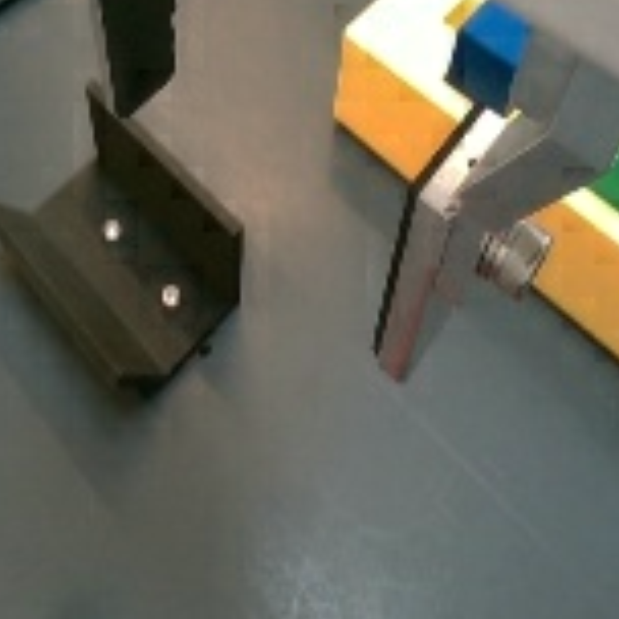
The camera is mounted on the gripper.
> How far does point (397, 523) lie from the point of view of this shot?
12.2 in
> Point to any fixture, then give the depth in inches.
(124, 258), 13.9 in
